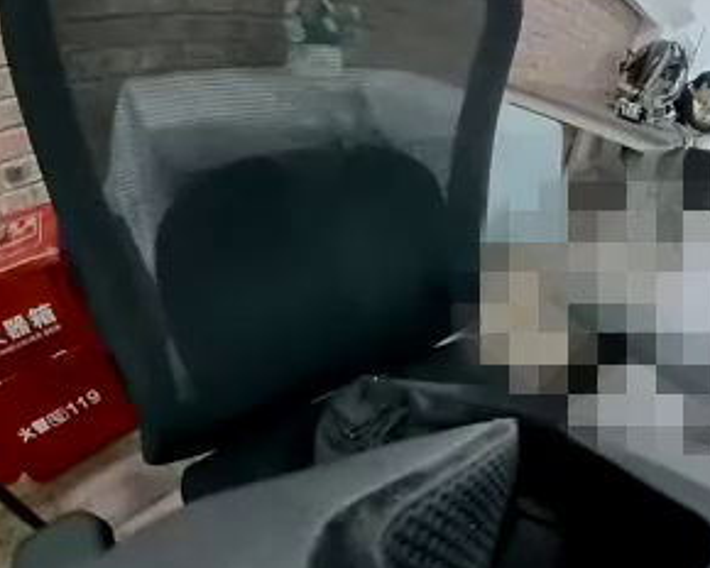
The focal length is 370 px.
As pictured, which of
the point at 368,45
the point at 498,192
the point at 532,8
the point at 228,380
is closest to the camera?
the point at 368,45

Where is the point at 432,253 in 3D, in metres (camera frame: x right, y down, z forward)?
(0.093, -0.038, 0.460)

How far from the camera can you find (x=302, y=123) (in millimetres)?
348

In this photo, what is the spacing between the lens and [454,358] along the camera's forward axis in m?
0.580

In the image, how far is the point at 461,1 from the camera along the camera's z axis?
34.1cm

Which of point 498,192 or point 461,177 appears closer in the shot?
point 461,177

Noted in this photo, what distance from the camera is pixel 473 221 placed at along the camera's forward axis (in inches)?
18.08

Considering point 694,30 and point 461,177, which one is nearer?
point 461,177

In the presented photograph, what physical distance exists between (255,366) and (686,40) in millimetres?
3750

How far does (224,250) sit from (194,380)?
0.130m

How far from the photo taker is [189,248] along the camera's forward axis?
1.107ft

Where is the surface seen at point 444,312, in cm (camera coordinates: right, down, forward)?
(12.3, 4.1, 52.2)

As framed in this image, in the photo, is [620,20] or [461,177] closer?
[461,177]

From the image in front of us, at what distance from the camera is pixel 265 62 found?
1.029 ft

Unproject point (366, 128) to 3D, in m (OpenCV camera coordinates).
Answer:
(0.004, -0.158, 0.376)

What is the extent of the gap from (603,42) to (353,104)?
2310mm

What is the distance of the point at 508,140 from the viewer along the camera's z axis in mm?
656

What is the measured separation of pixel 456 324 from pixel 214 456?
36.6 cm

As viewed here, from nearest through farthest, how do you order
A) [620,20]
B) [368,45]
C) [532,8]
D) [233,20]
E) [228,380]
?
1. [233,20]
2. [368,45]
3. [228,380]
4. [532,8]
5. [620,20]

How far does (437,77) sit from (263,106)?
0.192 metres

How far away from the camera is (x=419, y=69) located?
0.370 metres

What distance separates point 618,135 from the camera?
3.228ft

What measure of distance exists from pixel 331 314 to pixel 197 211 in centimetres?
17.5
